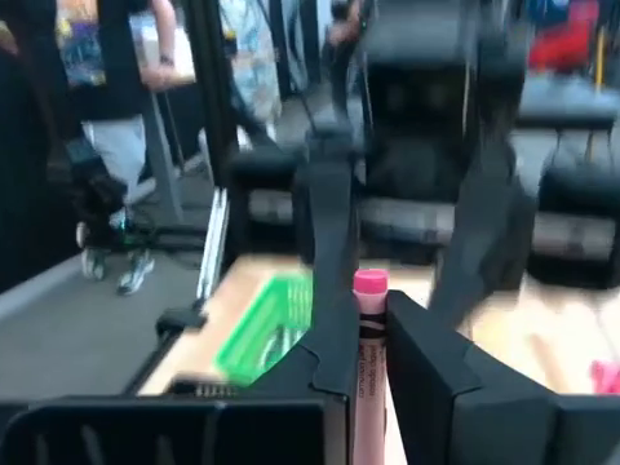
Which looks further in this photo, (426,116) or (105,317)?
(105,317)

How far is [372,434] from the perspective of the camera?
4.19 inches

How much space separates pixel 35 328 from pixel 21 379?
325 mm

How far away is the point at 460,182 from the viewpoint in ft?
0.60

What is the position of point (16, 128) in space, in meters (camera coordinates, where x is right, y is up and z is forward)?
(-1.331, 0.473, 1.974)

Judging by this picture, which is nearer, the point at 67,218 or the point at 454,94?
the point at 454,94

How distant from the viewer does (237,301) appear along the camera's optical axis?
0.56m

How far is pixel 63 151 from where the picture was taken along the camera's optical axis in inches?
25.23

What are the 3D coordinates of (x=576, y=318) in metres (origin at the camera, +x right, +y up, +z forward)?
(0.314, -0.101, 0.470)

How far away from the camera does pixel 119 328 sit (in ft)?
6.13

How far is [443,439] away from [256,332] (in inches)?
15.50

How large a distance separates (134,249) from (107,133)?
4.861 ft

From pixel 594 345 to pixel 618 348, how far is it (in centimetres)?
2.3

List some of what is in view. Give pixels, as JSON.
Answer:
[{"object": "pink marker", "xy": [367, 348]}]

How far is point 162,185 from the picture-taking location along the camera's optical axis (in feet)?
8.00

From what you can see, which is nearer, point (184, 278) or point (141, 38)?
point (141, 38)

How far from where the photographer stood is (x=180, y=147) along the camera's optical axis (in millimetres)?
2769

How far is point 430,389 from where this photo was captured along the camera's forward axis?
0.07 metres
